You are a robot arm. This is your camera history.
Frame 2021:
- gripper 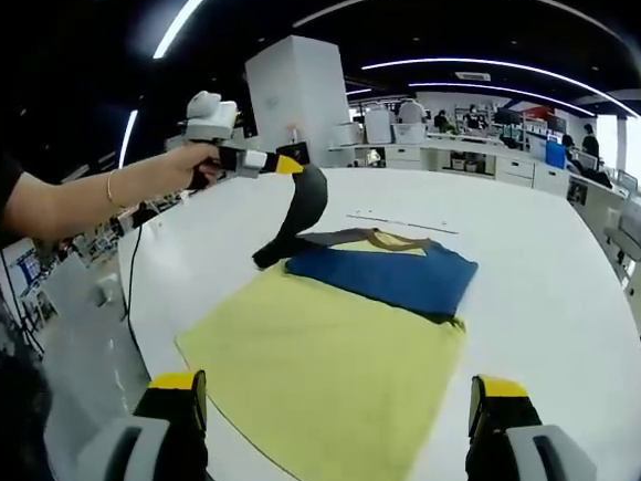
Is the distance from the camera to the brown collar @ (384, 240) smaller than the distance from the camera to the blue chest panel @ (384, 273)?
No.
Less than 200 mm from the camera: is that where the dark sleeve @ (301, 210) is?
No.
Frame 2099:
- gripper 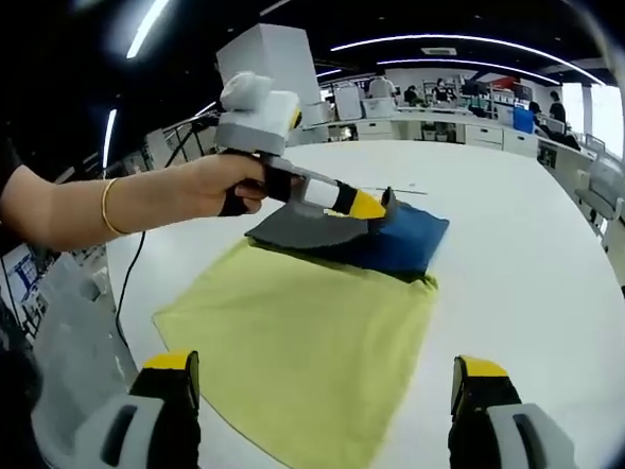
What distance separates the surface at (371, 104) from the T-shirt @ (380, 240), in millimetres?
2282 mm.
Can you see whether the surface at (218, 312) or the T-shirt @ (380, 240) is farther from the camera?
The T-shirt @ (380, 240).
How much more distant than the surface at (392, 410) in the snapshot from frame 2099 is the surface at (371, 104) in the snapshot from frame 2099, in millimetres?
1911 mm.
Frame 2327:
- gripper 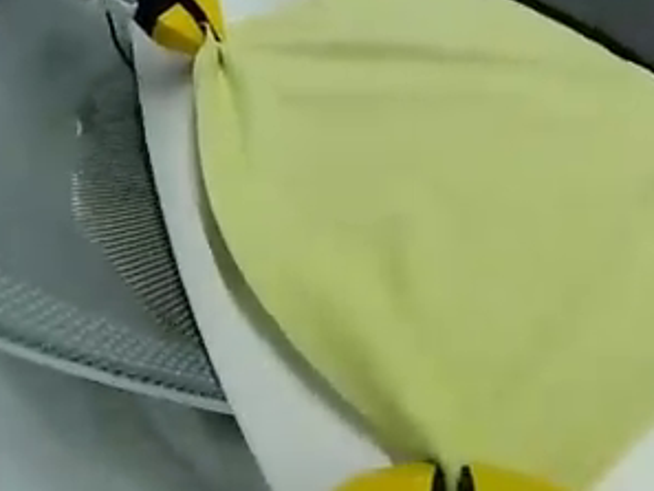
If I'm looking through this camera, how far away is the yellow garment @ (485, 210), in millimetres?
157 mm.
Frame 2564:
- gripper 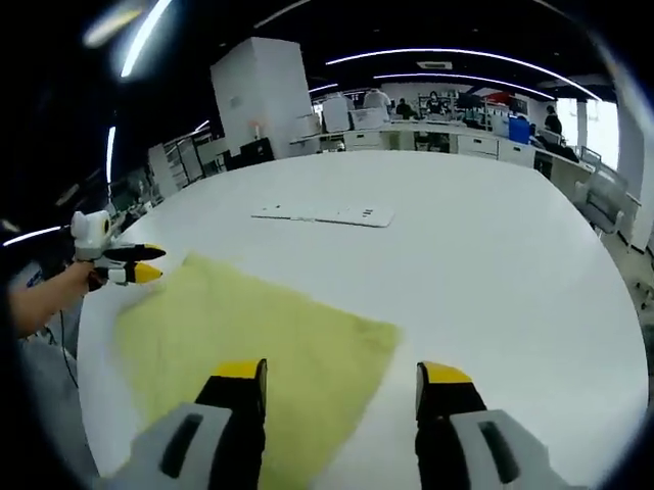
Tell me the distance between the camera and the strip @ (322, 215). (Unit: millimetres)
371 mm.
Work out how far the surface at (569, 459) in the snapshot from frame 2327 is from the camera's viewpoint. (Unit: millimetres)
102 mm.
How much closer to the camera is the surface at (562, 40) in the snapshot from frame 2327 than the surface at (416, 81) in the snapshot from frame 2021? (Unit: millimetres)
4869 mm.
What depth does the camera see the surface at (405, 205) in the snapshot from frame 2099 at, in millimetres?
397 mm.
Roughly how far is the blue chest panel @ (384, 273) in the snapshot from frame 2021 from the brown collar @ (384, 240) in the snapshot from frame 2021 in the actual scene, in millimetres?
109 mm.
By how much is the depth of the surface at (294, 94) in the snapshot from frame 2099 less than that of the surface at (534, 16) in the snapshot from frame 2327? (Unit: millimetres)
66 mm.
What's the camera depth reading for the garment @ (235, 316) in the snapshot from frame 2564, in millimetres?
209 mm.
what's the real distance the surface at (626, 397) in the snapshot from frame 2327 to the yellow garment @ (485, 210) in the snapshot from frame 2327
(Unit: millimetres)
81 mm.
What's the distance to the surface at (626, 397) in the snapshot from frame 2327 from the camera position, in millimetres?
105 mm.
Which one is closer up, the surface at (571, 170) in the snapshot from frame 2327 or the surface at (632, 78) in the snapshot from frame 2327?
The surface at (571, 170) in the snapshot from frame 2327.
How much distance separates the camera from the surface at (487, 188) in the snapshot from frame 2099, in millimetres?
405 mm.
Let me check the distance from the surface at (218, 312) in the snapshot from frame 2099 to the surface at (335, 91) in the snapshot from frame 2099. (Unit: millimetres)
2578 mm.
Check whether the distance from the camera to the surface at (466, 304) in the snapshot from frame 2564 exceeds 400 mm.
No.
